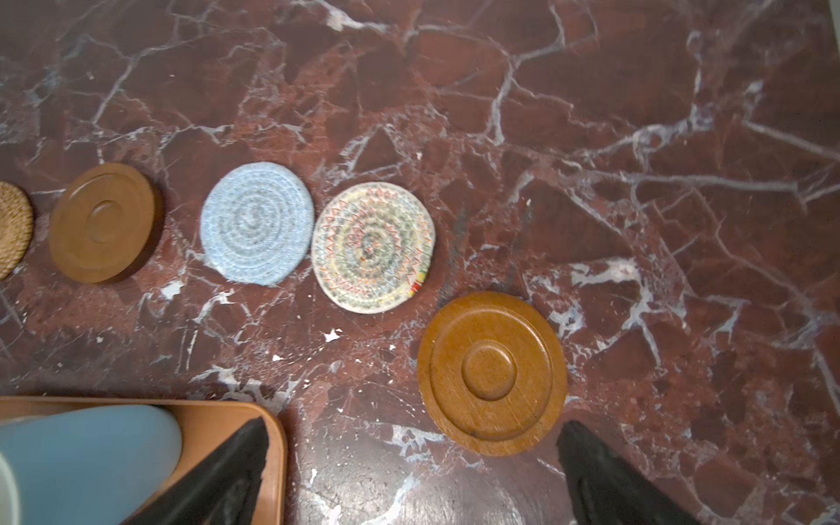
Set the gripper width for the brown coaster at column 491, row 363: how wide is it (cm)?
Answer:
Somewhere near 10.7 cm.
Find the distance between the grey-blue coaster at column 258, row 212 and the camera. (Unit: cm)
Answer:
Somewhere near 26.7 cm.
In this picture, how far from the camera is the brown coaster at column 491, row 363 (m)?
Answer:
I'd estimate 0.227 m.
